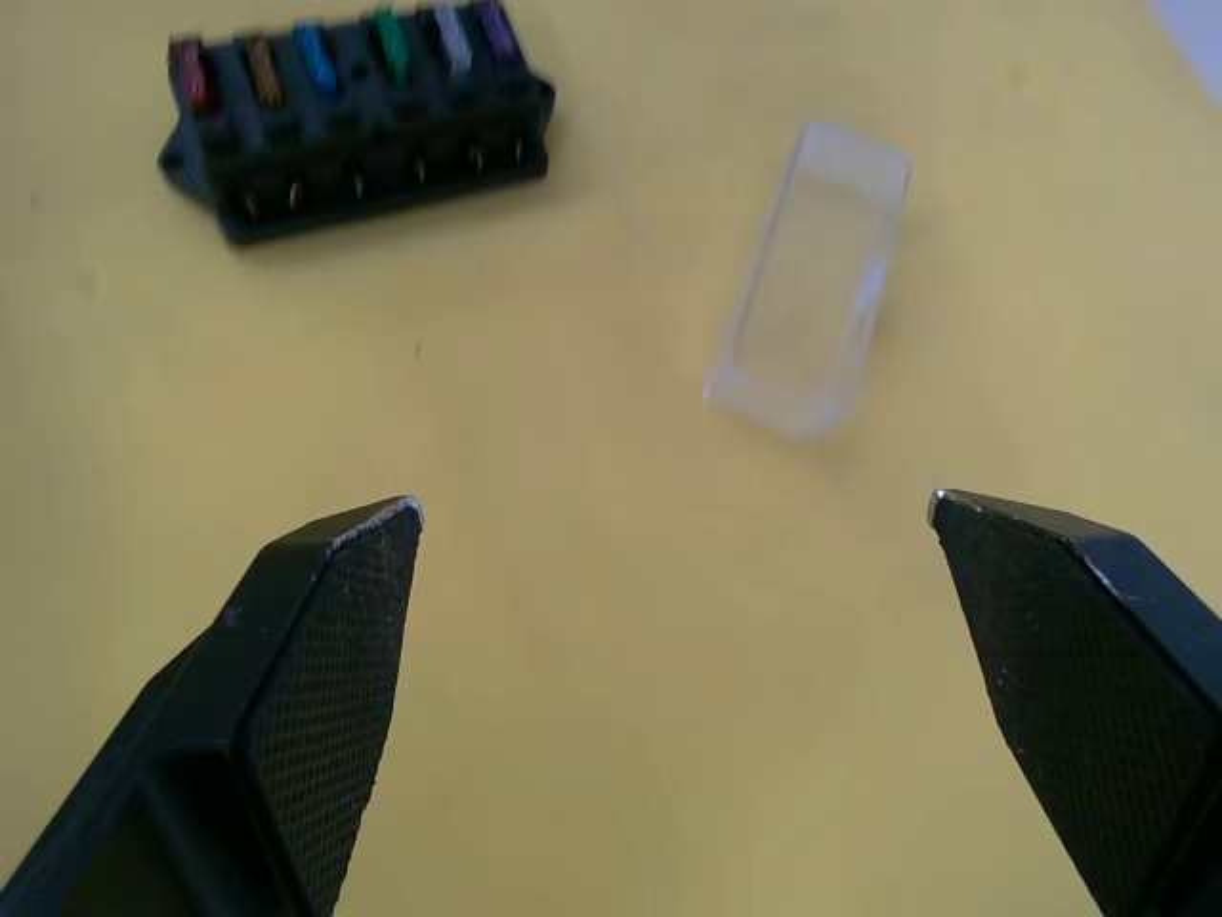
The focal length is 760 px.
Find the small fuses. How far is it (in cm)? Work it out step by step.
Position in the image: (333, 56)
Opposite edges: (162, 147), (554, 94)
Size in the image = √((554 − 162)² + (147 − 94)²) = 396 px
Real size ≈ 10.6 cm
Distance = focal length × real size ÷ size in the image = 760 × 10.6 ÷ 396 = 20.3 cm
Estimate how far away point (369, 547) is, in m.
0.08
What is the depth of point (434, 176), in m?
0.21
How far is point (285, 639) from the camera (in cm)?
6.3
